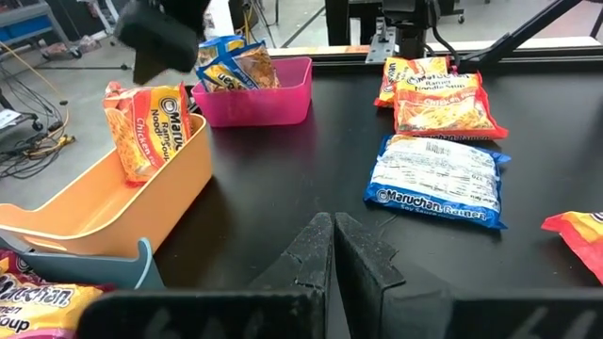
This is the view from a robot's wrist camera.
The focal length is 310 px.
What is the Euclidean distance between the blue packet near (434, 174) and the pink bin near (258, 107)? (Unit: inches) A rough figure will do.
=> 11 in
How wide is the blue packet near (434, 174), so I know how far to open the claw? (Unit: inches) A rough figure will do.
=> 5 in
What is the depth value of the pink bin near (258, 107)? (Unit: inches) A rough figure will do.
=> 19 in
